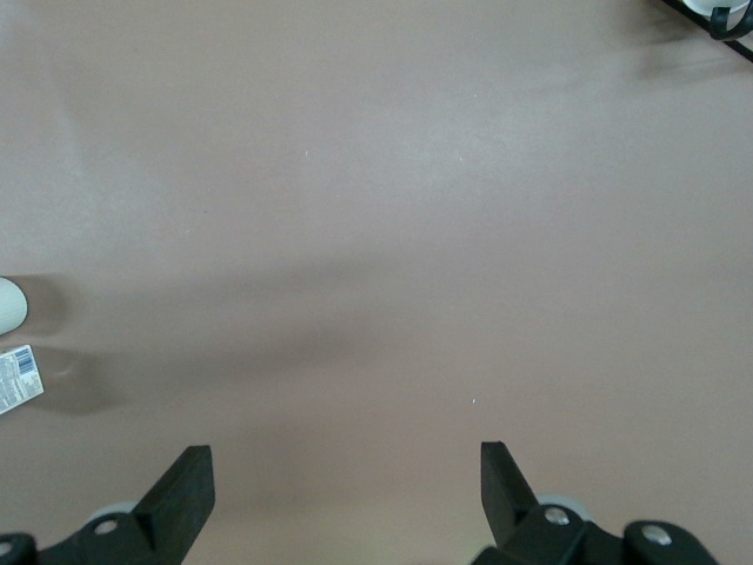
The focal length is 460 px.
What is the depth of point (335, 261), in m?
0.603
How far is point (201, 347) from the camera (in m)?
0.630
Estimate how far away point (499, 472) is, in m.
0.126
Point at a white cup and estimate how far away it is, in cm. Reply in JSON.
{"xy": [14, 308], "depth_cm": 59.6}
